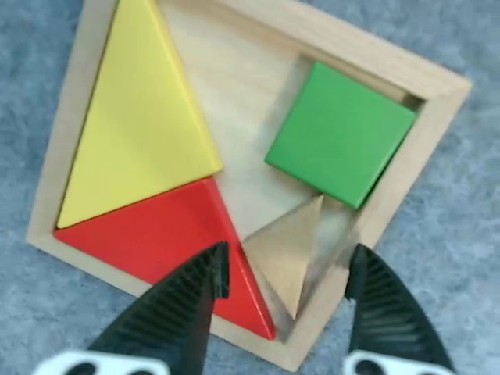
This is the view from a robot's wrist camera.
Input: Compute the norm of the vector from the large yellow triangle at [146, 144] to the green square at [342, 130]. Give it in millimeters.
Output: Roughly 66 mm.
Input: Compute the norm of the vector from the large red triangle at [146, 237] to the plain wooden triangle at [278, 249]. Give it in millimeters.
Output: Roughly 50 mm.
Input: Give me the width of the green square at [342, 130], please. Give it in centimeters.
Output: Roughly 3.5 cm.
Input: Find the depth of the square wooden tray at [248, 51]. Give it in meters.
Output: Roughly 0.117 m.
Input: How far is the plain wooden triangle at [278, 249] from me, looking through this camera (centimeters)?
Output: Roughly 12.9 cm.
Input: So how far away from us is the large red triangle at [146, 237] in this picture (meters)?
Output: Roughly 0.133 m.
